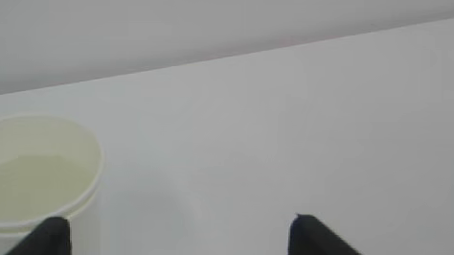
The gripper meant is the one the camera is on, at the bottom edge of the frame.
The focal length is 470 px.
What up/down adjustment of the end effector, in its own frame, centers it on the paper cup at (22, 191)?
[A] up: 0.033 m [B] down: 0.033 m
B
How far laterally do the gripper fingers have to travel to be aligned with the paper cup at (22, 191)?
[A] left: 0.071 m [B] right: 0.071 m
A
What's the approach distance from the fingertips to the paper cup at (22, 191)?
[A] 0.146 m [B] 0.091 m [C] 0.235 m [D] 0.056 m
B
